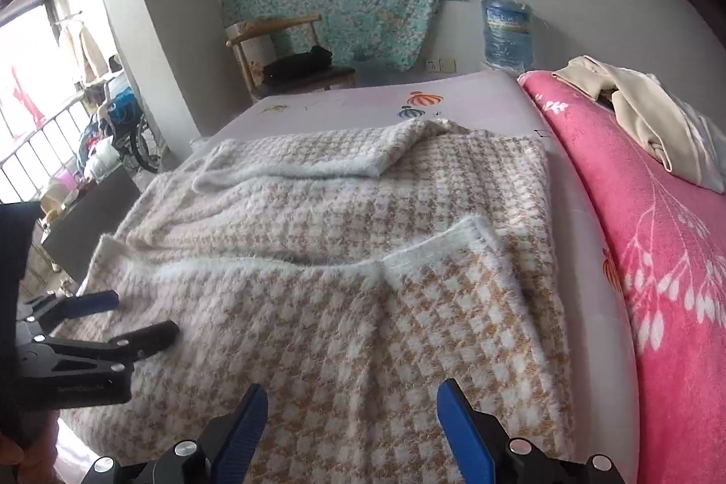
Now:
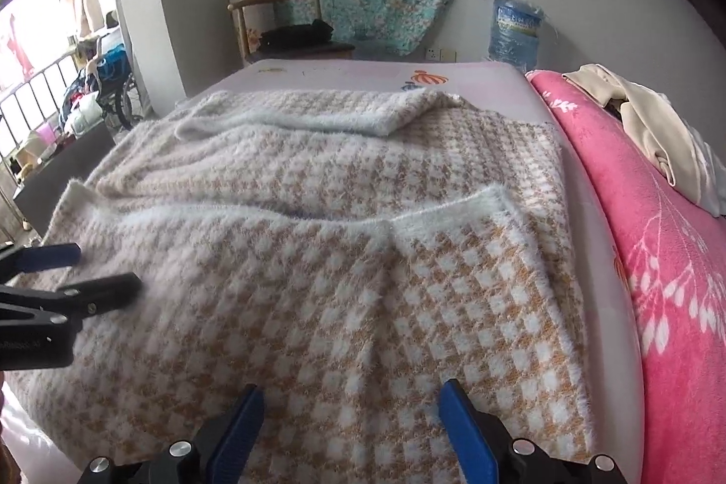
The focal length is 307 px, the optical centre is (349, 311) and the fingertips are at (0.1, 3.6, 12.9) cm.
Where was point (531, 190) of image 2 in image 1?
[516, 208]
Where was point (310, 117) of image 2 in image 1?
[310, 165]
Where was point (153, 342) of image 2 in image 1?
[192, 376]
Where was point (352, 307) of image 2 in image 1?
[352, 338]
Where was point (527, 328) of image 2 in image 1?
[504, 344]
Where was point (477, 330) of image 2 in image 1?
[460, 349]
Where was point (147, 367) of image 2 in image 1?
[188, 396]
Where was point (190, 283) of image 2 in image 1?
[219, 328]
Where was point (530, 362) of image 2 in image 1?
[509, 373]
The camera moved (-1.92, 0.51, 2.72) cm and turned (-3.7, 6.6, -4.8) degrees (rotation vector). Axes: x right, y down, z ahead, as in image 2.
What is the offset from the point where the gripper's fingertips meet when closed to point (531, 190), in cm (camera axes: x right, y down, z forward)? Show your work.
Same point in image 1: (516, 208)
Lens distortion: too large to triangulate
Depth by eye ≈ 16.8 cm
Right of the camera ≈ 12.3 cm
Down from the camera ≈ -8.1 cm
Offset = (right, down, depth) - fingertips = (12.3, -8.1, 16.8) - (0.1, 3.6, 12.9) = (12.2, -11.7, 3.9) cm
Between the fingers? no
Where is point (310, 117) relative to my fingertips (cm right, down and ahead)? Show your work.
Same point in image 1: (310, 165)
Lens distortion: too large to triangulate
Depth by eye ≈ 19.8 cm
Right of the camera ≈ -2.9 cm
Down from the camera ≈ -14.7 cm
Offset = (right, down, depth) - fingertips = (-2.9, -14.7, 19.8) - (0.1, 3.6, 12.9) = (-3.0, -18.3, 6.9) cm
Between the fingers? no
